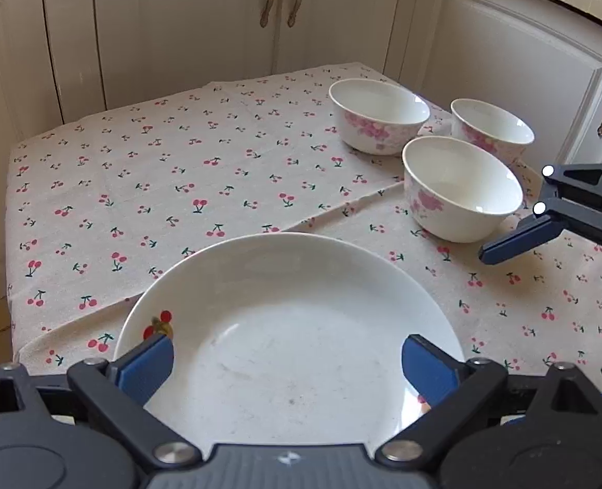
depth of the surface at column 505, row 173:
316 mm.
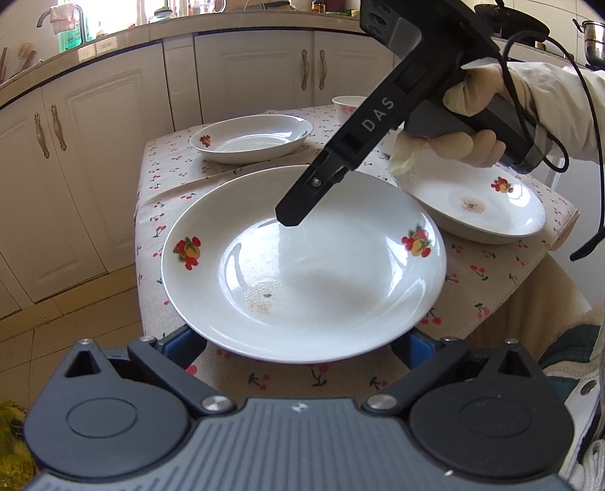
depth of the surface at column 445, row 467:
37 mm.
